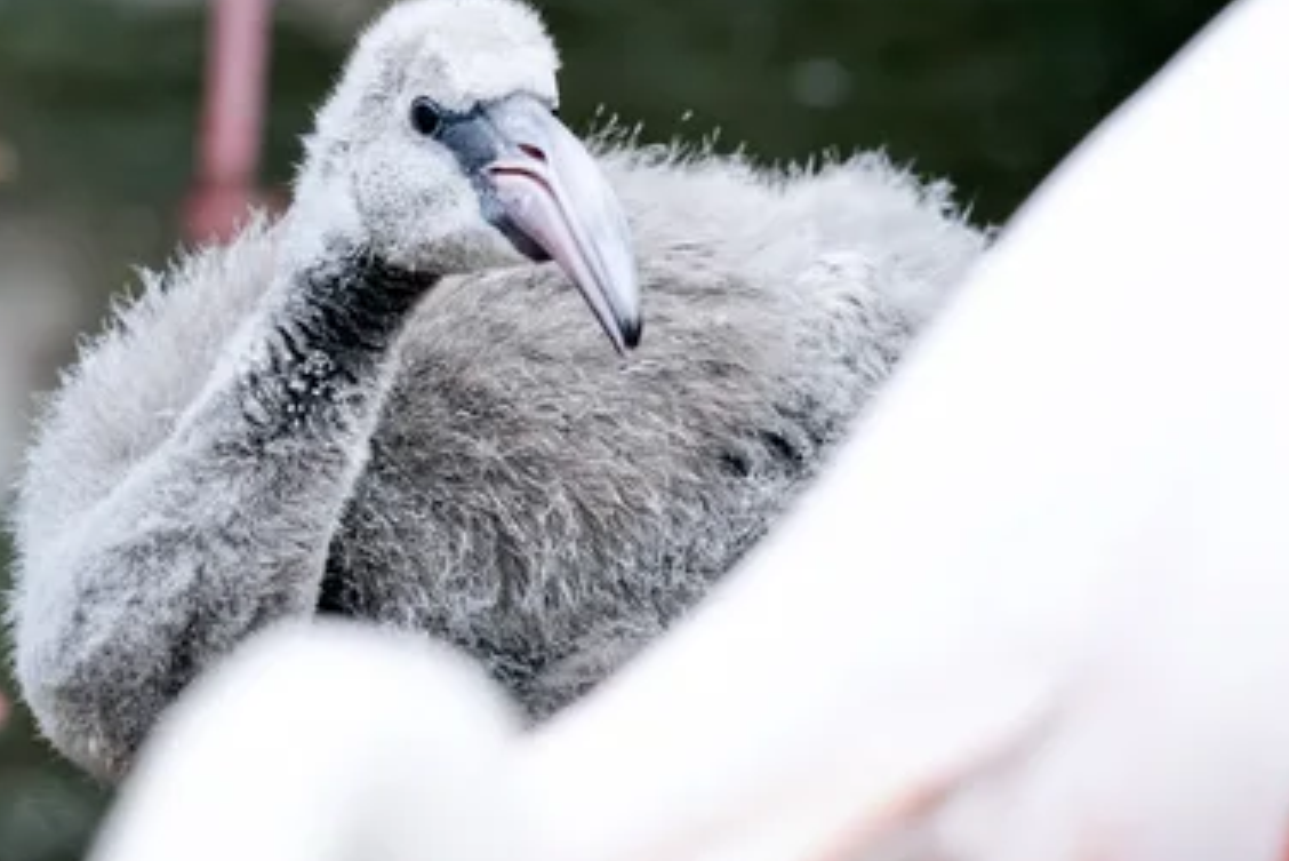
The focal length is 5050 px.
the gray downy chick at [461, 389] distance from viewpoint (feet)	4
